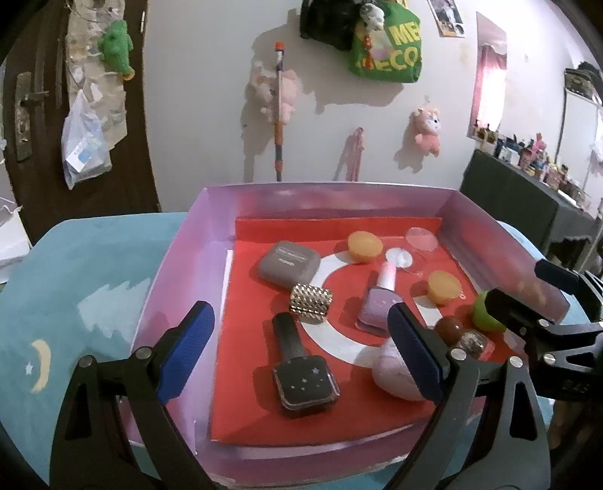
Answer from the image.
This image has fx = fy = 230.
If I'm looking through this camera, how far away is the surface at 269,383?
13 cm

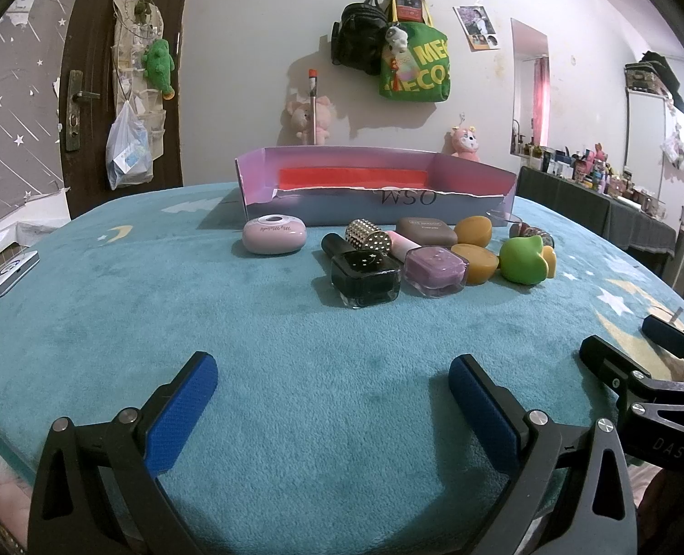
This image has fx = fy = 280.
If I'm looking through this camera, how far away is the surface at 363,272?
15 cm

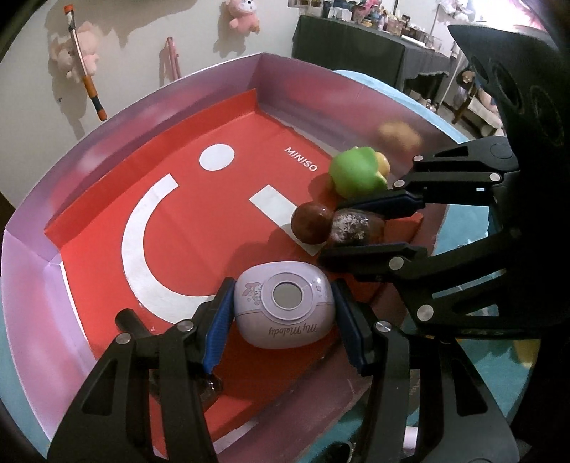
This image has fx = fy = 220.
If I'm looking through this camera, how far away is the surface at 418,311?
7 cm

